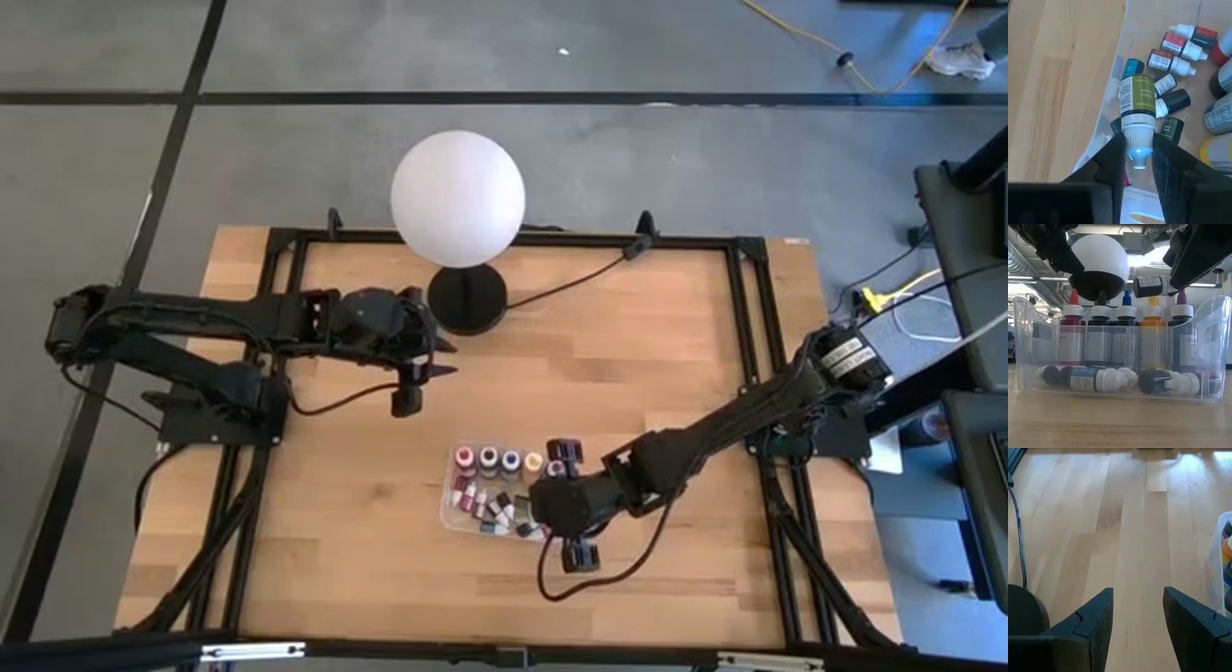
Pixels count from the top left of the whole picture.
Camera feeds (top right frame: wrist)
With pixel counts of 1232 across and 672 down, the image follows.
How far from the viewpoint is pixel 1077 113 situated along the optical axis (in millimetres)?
213

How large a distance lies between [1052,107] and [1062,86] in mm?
25

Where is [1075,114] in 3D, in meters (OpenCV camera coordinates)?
(-0.047, 0.003, 0.213)

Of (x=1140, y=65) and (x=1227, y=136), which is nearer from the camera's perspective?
(x=1227, y=136)

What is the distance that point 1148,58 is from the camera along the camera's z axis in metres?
0.21

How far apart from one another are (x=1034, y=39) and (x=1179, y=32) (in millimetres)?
164

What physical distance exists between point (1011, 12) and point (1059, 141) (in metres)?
0.17

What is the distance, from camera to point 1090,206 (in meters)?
0.04

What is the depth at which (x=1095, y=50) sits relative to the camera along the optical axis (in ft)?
0.75

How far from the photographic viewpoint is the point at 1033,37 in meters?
0.24

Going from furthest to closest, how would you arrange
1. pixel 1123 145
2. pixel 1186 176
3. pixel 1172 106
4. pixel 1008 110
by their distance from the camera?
pixel 1008 110
pixel 1172 106
pixel 1123 145
pixel 1186 176

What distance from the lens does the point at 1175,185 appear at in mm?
71

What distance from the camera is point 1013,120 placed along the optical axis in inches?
8.45

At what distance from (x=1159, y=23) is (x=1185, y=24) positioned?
1.15 inches

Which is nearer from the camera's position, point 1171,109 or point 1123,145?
point 1123,145

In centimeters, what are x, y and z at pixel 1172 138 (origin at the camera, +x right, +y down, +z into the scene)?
(4.7, 2.4, 18.3)

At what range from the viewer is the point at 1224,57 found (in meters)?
0.20
